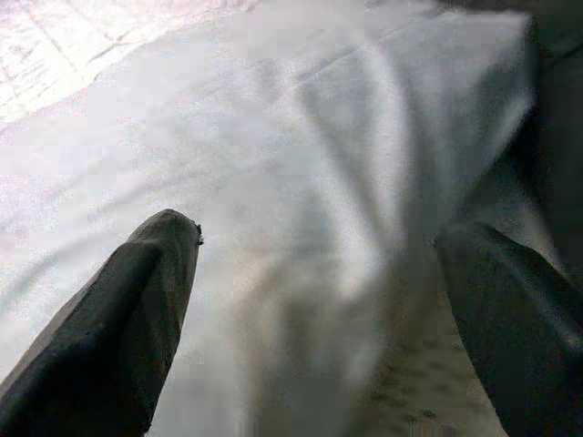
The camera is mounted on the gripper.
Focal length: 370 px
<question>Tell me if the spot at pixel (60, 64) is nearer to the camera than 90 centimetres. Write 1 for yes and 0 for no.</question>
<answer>1</answer>
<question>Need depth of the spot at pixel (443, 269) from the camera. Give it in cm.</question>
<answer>10.2 centimetres</answer>
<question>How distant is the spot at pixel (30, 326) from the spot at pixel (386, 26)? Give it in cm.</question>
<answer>27.9 centimetres</answer>
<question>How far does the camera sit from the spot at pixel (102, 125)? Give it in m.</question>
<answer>0.194 metres</answer>
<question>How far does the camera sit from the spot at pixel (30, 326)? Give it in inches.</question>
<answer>5.1 inches</answer>
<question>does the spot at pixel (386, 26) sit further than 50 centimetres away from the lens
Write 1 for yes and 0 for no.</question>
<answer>0</answer>
